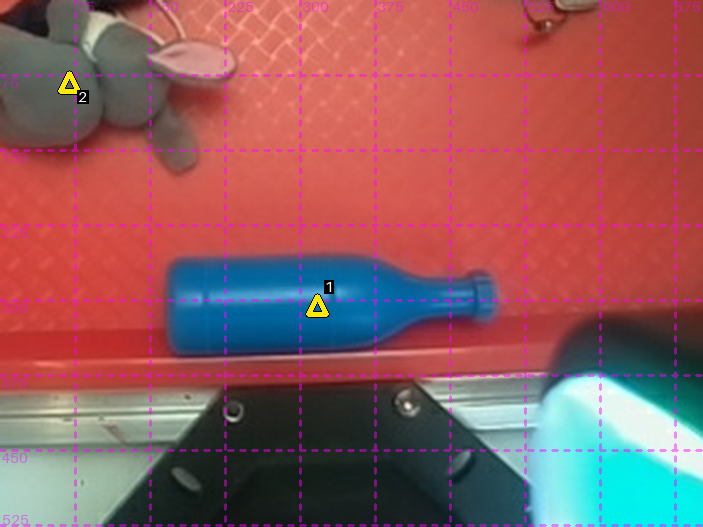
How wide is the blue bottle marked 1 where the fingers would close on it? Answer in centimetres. 3.2
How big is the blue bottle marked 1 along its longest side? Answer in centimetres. 11.4
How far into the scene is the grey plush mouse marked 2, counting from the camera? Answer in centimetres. 27.7
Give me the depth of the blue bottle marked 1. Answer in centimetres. 26.9
